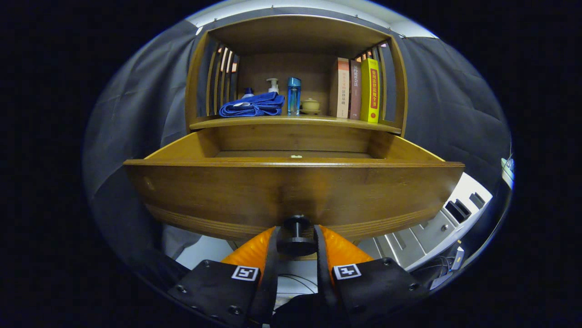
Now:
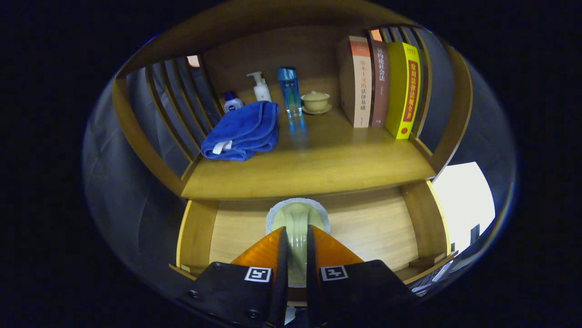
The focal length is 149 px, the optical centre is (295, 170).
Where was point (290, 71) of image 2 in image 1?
[297, 80]
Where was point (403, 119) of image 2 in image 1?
[371, 106]
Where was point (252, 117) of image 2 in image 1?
[268, 96]
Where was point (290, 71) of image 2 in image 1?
[296, 80]
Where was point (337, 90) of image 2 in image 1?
[327, 101]
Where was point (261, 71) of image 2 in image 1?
[277, 79]
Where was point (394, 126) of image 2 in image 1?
[365, 113]
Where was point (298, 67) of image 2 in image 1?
[303, 80]
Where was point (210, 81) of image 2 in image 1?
[238, 79]
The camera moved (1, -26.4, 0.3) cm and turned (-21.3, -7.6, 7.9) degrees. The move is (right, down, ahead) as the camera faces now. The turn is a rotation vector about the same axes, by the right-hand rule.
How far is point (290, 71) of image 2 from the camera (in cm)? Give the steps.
Same point in image 1: (296, 80)
Lens distortion: too large to triangulate
Depth by eye ≈ 31.2 cm
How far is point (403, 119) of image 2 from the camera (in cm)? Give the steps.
Same point in image 1: (371, 106)
Lens distortion: too large to triangulate
Depth by eye ≈ 23.8 cm
